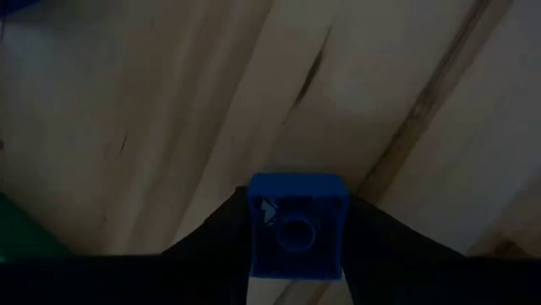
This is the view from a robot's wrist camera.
estimated depth of the spot at <27, 34> = 3.8 inches
the small blue brick near <296, 224> distance to camera = 3.6 inches
estimated depth of the spot at <215, 243> = 2.5 inches
